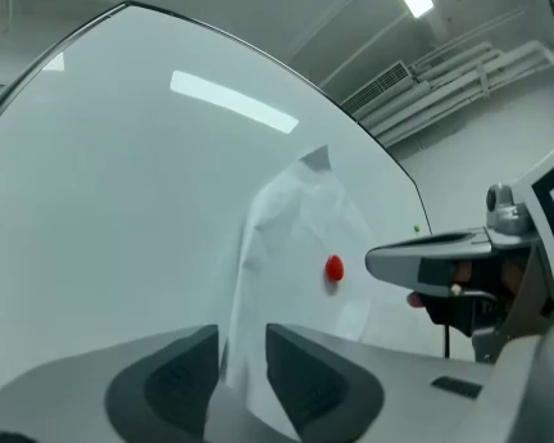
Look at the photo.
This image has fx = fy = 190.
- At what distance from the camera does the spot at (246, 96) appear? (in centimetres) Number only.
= 24.2
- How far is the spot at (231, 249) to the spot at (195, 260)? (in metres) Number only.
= 0.030
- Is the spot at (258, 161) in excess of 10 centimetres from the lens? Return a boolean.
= true
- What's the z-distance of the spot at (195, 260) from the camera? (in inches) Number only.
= 4.9
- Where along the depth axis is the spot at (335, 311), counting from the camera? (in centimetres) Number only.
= 19.7
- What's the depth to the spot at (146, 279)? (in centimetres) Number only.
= 10.0
